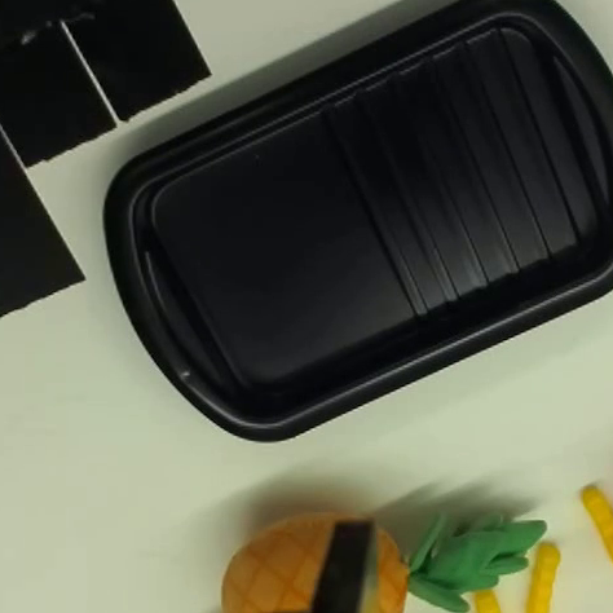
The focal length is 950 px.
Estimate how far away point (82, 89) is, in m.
0.452
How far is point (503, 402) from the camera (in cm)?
52.4
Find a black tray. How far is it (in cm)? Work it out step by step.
Pixel: (374, 215)
Endpoints: (311, 72), (451, 363)
Size in the image = √((451 - 311)² + (363 - 72)²) = 323 px
Actual size ≈ 15.6 cm
Depth = focal length × actual size / size in the image = 950 × 15.6 / 323 = 45.9 cm
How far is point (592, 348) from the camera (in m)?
0.516
